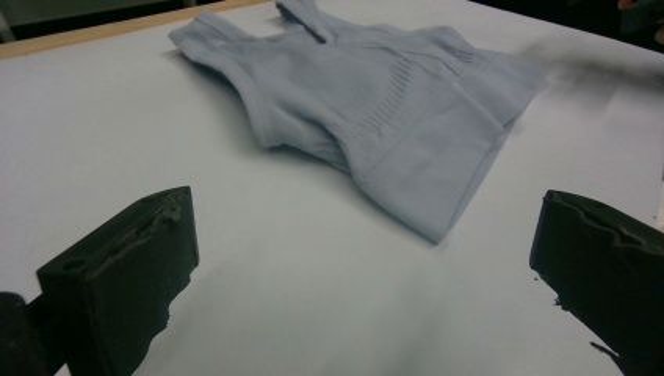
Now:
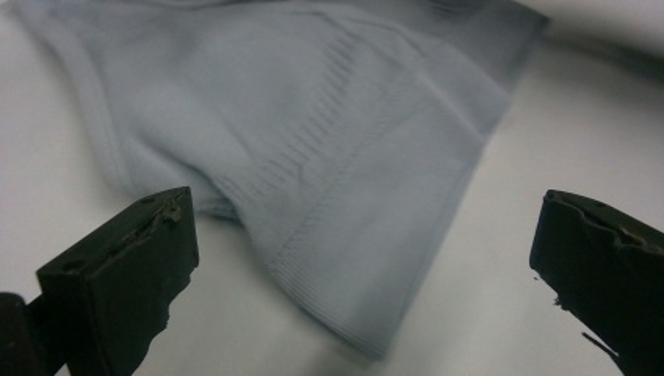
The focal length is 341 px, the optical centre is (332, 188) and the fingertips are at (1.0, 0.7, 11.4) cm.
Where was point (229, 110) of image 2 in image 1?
[329, 97]
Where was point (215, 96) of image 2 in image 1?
[320, 89]
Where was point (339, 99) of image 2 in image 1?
[400, 94]
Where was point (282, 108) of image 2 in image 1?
[364, 97]
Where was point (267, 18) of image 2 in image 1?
[351, 49]
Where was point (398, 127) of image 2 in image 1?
[442, 114]
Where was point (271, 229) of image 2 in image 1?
[362, 158]
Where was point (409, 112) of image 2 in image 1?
[449, 105]
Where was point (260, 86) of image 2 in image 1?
[349, 85]
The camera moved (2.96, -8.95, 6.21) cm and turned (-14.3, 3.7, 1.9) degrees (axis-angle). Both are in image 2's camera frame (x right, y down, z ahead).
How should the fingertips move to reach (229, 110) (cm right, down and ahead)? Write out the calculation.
Match in image 1: (329, 97)
Lens distortion: small
Without the rotation = (329, 97) rotated by (14.3, -3.7, -1.9) degrees = (300, -3)
Disparity in y = -3 - 110 = -113 px
Pixels from centre = -3 - 188 = -191 px
Depth = (focal length × move down - pixels from centre × move ahead) / disparity = (341 × (-8.95) - (-191) × 6.21) / (-113) = (-3051.95 - (-1186.11)) / (-113) = -1865.84 / (-113) = 16.5 cm
Right of the camera = (x - centre x) × depth / focal length = (229 - 332) × 16.5 / 341 = -5.0 cm
Down from the camera = (y - centre y) × depth / focal length = (110 - 188) × 16.5 / 341 = -3.8 cm
From the fingertips = (right, down, depth) - fingertips = (-5.0, -3.8, 16.5) - (1.0, 0.7, 11.4) = (-6.0, -4.5, 5.1) cm
Between the fingers? no
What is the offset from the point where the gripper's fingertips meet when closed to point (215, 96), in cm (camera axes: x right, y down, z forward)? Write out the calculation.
Match in image 1: (320, 89)
Lens distortion: small
Without the rotation = (320, 89) rotated by (14.3, -3.7, -1.9) degrees = (290, -13)
Disparity in y = -13 - 96 = -109 px
Pixels from centre = -13 - 188 = -201 px
Depth = (focal length × move down - pixels from centre × move ahead) / disparity = (341 × (-8.95) - (-201) × 6.21) / (-109) = (-3051.95 - (-1248.21)) / (-109) = -1803.74 / (-109) = 16.5 cm
Right of the camera = (x - centre x) × depth / focal length = (215 - 332) × 16.5 / 341 = -5.7 cm
Down from the camera = (y - centre y) × depth / focal length = (96 - 188) × 16.5 / 341 = -4.5 cm
From the fingertips = (right, down, depth) - fingertips = (-5.7, -4.5, 16.5) - (1.0, 0.7, 11.4) = (-6.7, -5.2, 5.1) cm
Between the fingers? no
